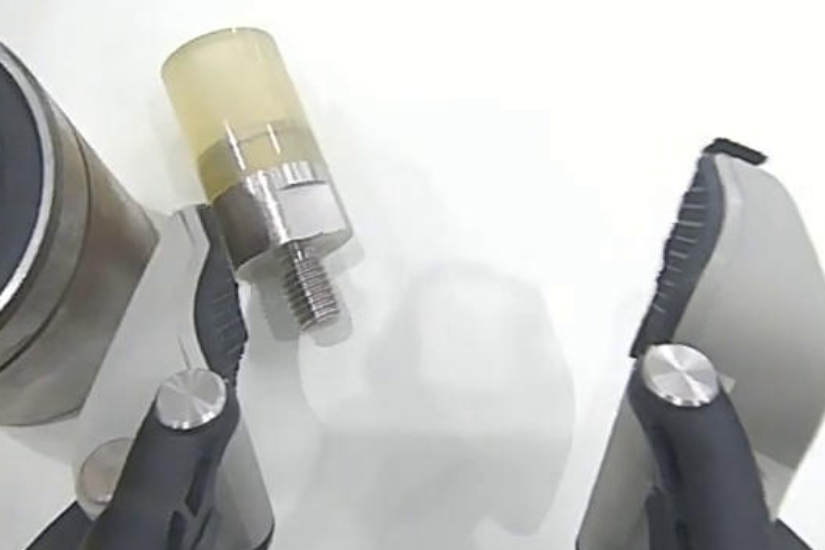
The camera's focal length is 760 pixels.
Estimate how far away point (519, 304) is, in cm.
16.7
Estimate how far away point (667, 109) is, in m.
0.19
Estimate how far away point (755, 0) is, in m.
0.20
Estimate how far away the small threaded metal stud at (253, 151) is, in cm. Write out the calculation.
True size ≈ 6.7 cm
Opposite edges: (207, 35), (326, 331)
Apparent size = √((326 − 207)² + (331 − 35)²) = 319 px
Distance = focal length × true size ÷ apparent size = 760 × 6.7 ÷ 319 = 16.0 cm
